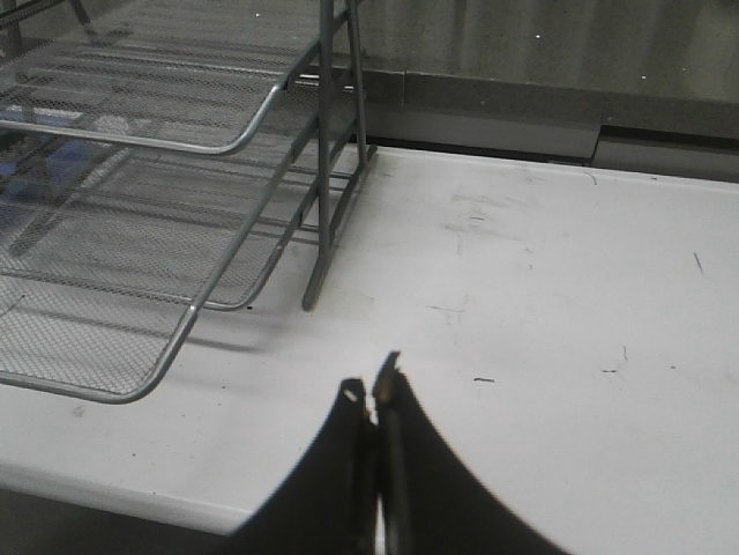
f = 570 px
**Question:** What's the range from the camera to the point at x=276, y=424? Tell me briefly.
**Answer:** From where the picture was taken, the point at x=276, y=424 is about 392mm away.

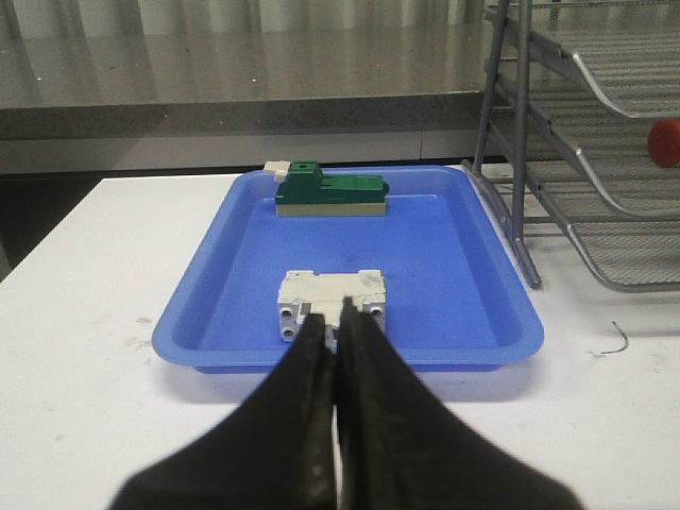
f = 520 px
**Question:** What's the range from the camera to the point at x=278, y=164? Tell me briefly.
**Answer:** From where the picture was taken, the point at x=278, y=164 is about 572mm away.

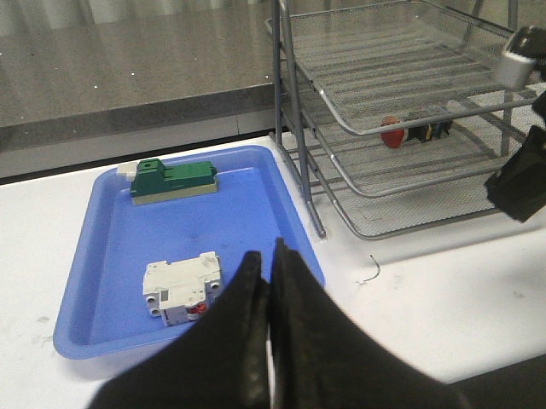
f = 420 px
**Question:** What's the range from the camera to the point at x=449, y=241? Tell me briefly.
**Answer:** From where the picture was taken, the point at x=449, y=241 is about 490mm away.

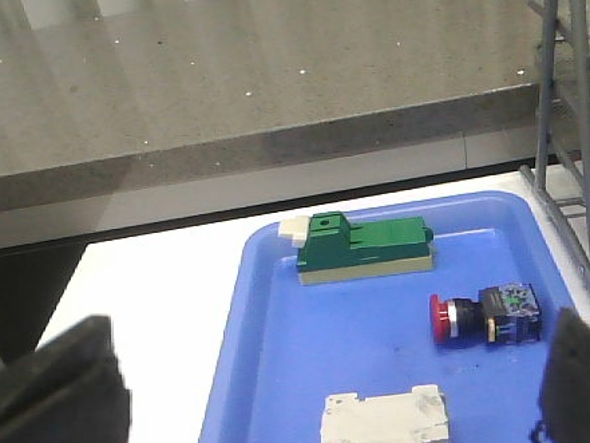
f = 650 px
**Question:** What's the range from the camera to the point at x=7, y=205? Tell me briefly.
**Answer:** From where the picture was taken, the point at x=7, y=205 is about 725mm away.

